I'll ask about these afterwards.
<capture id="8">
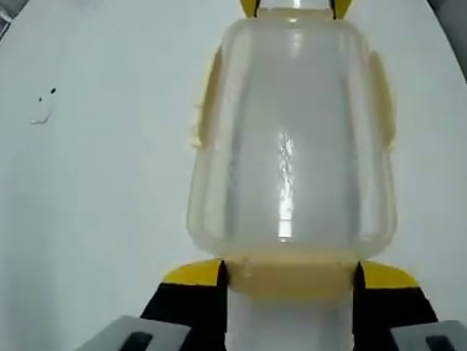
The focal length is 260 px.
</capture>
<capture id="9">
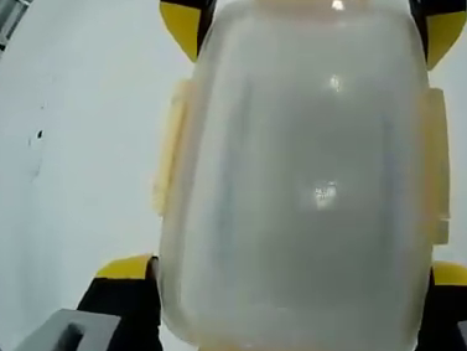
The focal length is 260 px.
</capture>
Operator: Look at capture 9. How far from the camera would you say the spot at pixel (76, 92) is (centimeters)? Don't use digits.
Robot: Twenty-seven centimetres.
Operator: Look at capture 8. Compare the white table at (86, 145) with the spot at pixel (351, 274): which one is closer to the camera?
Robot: The spot at pixel (351, 274).
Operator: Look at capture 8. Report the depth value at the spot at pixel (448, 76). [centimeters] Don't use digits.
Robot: Twenty-two centimetres.
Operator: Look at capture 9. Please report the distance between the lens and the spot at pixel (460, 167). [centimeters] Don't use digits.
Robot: Thirteen centimetres.
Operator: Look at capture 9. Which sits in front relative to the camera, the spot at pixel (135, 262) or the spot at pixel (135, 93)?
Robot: The spot at pixel (135, 262).
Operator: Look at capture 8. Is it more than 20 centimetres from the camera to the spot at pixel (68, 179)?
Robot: Yep.
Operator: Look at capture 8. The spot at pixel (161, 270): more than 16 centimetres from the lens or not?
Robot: Yep.
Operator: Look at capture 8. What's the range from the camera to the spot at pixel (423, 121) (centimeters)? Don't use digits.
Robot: Twenty-one centimetres.
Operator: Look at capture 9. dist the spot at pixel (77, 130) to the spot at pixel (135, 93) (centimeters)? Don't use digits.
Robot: Nine centimetres.
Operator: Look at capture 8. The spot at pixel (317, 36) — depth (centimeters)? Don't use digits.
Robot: Seventeen centimetres.
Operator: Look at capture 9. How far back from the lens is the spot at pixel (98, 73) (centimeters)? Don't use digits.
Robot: Twenty-six centimetres.
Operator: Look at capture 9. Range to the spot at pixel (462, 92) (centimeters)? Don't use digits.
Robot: Thirteen centimetres.
